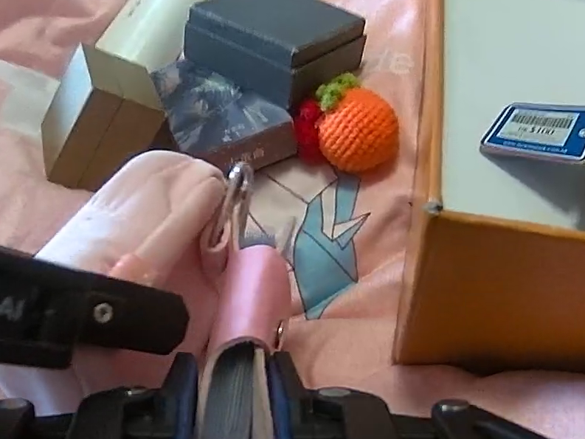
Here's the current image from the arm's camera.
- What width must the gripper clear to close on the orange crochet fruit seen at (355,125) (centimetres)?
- 4.9 centimetres
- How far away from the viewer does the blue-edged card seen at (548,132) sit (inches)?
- 9.3 inches
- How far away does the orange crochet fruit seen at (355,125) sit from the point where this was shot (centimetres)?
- 25.8 centimetres
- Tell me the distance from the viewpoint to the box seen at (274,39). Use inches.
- 10.2 inches
